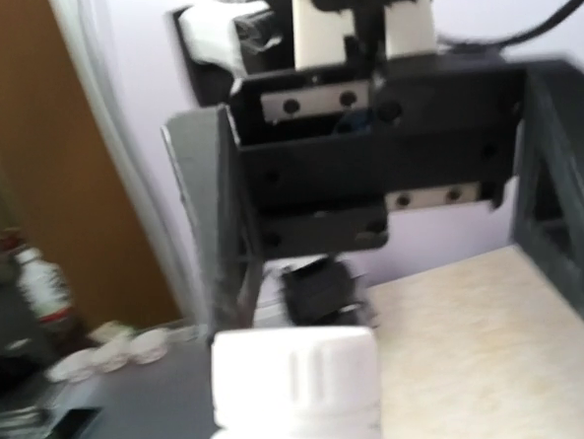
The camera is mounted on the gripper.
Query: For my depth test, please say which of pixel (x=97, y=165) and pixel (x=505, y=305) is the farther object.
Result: Pixel (x=97, y=165).
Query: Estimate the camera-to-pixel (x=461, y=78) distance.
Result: 14.5 centimeters.
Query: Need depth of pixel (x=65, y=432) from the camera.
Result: 64.9 centimeters.
